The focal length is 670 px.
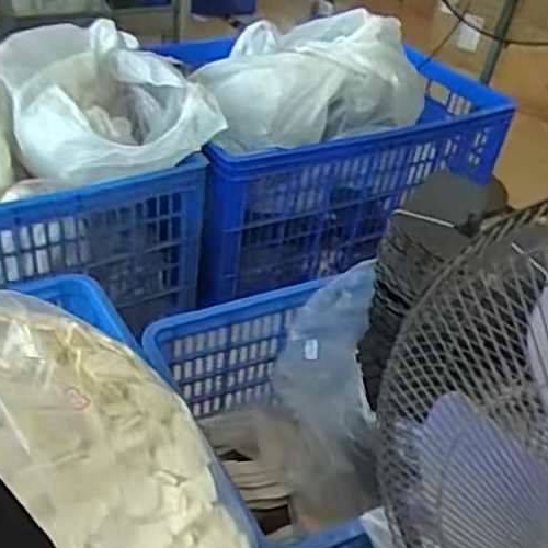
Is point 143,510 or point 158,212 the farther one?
point 158,212

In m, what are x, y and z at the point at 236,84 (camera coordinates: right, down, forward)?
(-0.082, -0.412, 1.477)

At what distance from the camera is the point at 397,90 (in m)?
1.66

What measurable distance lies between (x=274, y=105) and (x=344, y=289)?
0.59 metres

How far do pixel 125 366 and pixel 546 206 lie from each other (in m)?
0.56

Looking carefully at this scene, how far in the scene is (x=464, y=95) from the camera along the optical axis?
7.210 ft

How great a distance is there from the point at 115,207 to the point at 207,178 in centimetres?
20.1

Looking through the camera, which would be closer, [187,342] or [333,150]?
[187,342]

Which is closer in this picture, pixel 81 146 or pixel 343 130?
pixel 81 146

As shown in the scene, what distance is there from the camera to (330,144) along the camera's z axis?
5.405ft

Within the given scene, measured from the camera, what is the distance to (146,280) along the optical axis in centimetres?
153.2

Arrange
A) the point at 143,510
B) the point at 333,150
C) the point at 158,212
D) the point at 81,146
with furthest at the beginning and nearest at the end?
the point at 333,150 > the point at 158,212 > the point at 81,146 > the point at 143,510

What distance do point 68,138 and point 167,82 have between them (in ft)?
0.86

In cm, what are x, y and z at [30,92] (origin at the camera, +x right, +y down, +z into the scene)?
(-44.0, -32.7, 121.8)

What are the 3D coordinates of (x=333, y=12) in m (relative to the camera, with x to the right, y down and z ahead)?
(0.147, -0.643, 1.674)

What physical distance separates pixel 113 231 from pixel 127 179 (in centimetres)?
15.2

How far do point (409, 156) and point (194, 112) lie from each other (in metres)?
0.75

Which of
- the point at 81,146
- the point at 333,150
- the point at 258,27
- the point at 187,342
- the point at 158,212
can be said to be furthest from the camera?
the point at 258,27

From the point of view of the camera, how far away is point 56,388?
657 millimetres

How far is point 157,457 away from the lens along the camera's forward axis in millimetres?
749

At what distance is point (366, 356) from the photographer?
3.327 feet

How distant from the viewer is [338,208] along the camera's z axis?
1787 millimetres

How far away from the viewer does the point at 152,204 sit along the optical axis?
141.4cm
